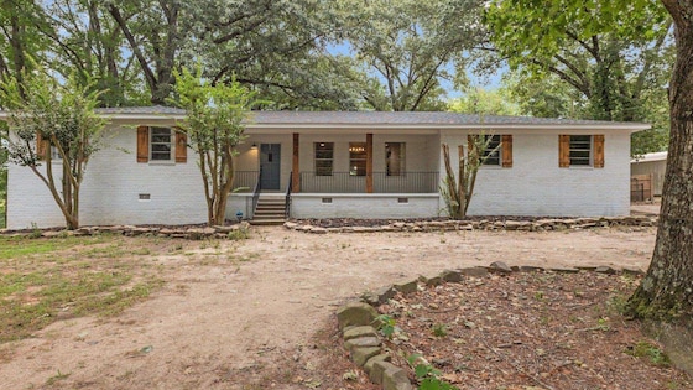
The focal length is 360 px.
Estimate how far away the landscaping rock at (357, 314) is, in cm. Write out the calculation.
Edges: (336, 317), (376, 311)
Real size ≈ 34.8 cm
Size in the image = √((376 − 336)² + (317 − 311)²) = 40 px
Distance from the camera = focal length × real size ÷ size in the image = 360 × 34.8 ÷ 40 = 313.2 cm
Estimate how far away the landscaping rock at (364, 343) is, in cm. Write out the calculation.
Edges: (343, 345), (380, 340)
Real size ≈ 26.9 cm
Size in the image = √((380 − 343)² + (345 − 340)²) = 37 px
Distance from the camera = focal length × real size ÷ size in the image = 360 × 26.9 ÷ 37 = 261.7 cm
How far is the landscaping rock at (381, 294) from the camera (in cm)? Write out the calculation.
Edges: (361, 300), (395, 289)
Real size ≈ 35.8 cm
Size in the image = √((395 − 361)² + (300 − 289)²) = 36 px
Distance from the camera = focal length × real size ÷ size in the image = 360 × 35.8 ÷ 36 = 358.0 cm
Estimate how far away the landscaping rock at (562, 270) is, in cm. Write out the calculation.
Edges: (549, 269), (579, 270)
Real size ≈ 38.6 cm
Size in the image = √((579 − 549)² + (270 − 269)²) = 30 px
Distance from the camera = focal length × real size ÷ size in the image = 360 × 38.6 ÷ 30 = 463.2 cm
